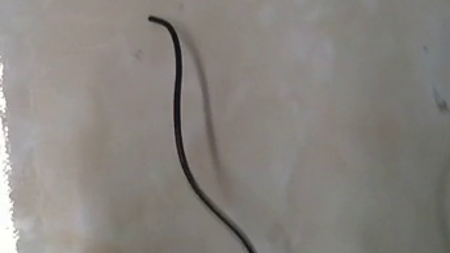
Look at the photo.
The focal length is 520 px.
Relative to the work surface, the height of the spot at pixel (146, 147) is 0 in.
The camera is 6 in above the work surface.
